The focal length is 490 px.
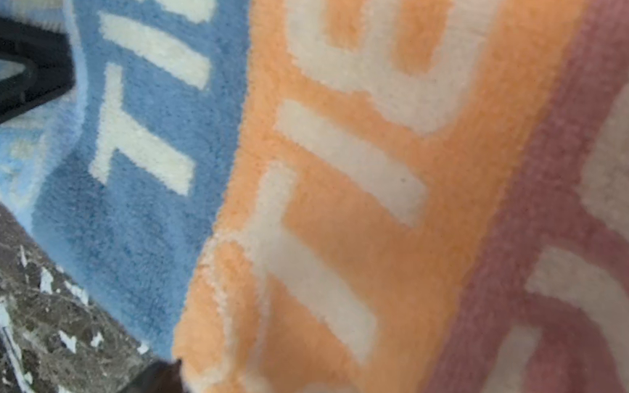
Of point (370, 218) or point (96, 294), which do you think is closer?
point (370, 218)

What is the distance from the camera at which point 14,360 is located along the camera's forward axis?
26.1 cm

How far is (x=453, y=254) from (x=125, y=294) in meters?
0.104

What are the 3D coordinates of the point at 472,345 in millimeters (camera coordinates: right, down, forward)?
(29, 25, 91)

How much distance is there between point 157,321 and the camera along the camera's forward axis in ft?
0.497

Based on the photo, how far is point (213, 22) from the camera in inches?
4.46

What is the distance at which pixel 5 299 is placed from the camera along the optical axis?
0.832 feet

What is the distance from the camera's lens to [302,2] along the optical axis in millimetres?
96

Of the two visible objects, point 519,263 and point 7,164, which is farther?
point 7,164

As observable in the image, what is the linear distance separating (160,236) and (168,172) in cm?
1.7

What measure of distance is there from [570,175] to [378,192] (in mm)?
37

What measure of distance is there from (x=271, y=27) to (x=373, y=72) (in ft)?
0.085

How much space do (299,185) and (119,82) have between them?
0.065 m

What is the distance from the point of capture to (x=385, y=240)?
0.098 m

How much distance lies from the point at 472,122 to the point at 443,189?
0.044ft

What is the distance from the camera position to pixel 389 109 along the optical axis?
0.299 ft

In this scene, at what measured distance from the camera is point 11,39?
5.99 inches

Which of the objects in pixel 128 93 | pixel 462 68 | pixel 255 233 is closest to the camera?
pixel 462 68

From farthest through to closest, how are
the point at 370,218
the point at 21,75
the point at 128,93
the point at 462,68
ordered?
the point at 21,75 → the point at 128,93 → the point at 370,218 → the point at 462,68

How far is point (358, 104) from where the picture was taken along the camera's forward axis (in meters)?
0.096

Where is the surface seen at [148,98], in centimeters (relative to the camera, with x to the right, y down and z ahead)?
(-4.2, -2.5, 13.8)

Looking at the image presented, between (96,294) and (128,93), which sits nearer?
(128,93)

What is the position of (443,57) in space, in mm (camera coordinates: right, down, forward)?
(23, -23, 81)
